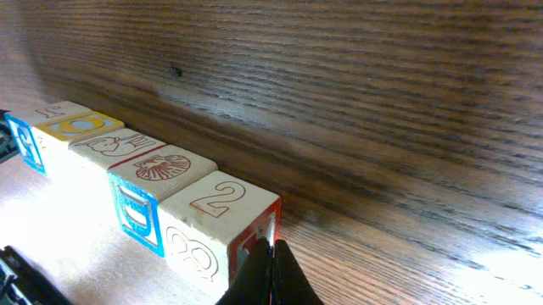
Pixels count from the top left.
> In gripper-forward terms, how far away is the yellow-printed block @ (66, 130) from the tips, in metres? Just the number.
0.047
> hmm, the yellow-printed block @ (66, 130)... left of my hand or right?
left
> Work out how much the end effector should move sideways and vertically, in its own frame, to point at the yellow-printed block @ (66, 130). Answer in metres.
0.094 to the left / 0.027 up
